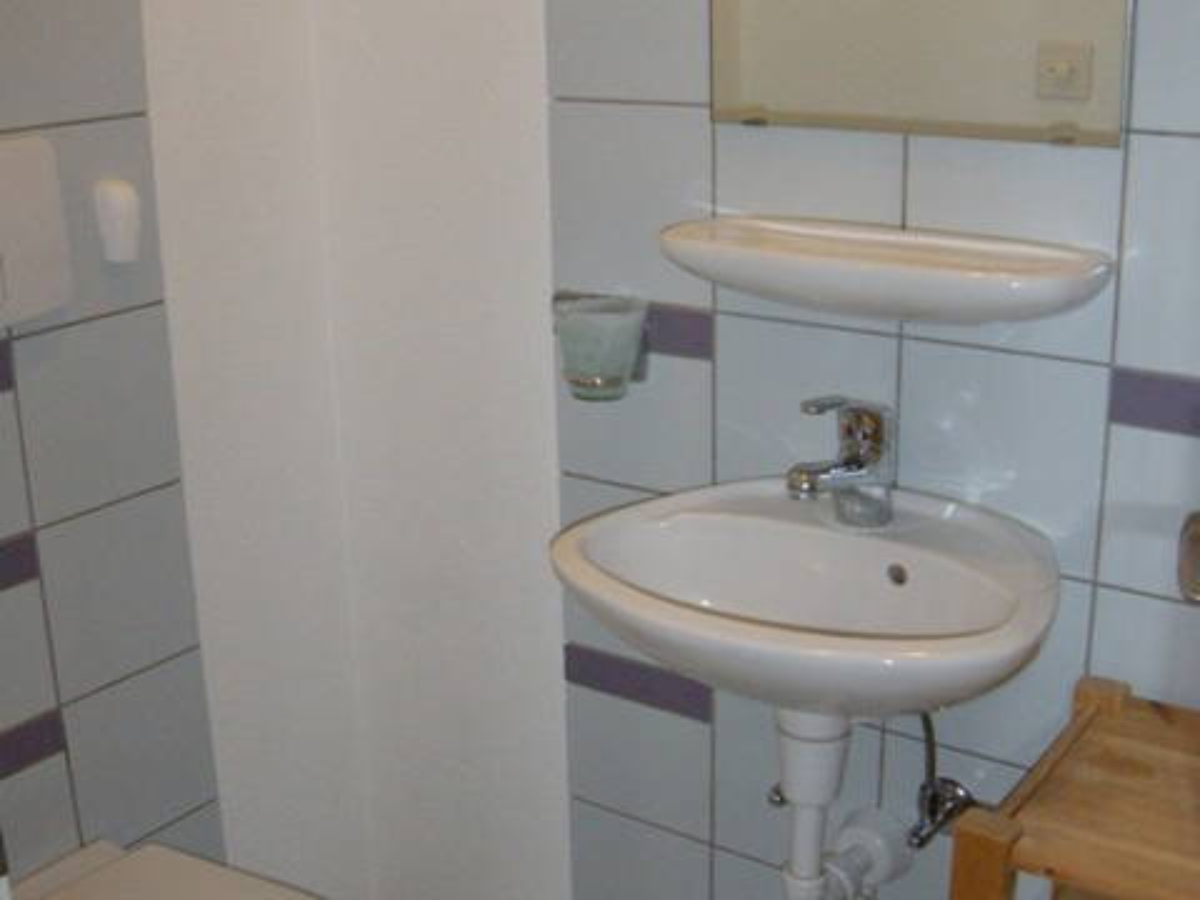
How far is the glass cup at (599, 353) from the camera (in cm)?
161.6
